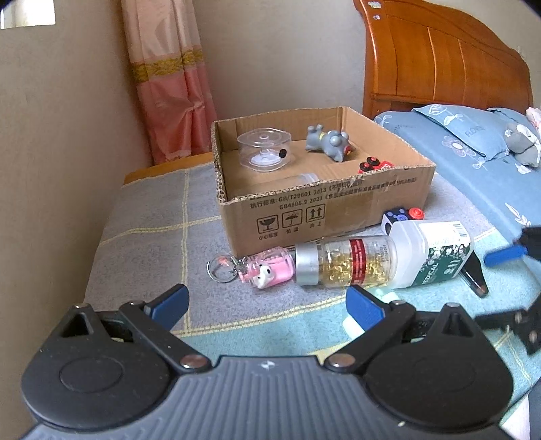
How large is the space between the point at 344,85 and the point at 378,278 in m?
1.108

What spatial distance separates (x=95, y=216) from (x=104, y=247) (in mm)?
154

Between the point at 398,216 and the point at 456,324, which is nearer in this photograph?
the point at 456,324

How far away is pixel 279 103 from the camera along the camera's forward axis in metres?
1.033

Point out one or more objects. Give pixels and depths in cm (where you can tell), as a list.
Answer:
- wooden headboard (440, 64): 80.7 cm
- clear plastic dish (264, 149)
- open cardboard box (338, 210): 24.6 cm
- red toy car (375, 164)
- pink curtain (169, 85): 60.4 cm
- pink keychain (267, 271): 22.3 cm

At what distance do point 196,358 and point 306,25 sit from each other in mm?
1170

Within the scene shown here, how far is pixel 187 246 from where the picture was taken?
0.922ft

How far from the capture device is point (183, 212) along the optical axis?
328 millimetres

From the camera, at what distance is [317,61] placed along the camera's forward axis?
3.032 feet

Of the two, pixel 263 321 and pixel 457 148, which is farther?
pixel 457 148

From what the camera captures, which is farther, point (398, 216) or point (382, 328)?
point (398, 216)

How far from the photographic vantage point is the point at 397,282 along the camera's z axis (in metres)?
0.206

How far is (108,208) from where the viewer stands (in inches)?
17.53

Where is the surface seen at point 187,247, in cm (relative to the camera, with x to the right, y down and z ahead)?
(-9.3, 2.4, 28.0)

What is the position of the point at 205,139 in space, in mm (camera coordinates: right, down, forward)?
(-201, -280, 763)

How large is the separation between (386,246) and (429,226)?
4.4 cm

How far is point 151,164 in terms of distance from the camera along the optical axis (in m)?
0.787

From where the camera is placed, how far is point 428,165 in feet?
0.787
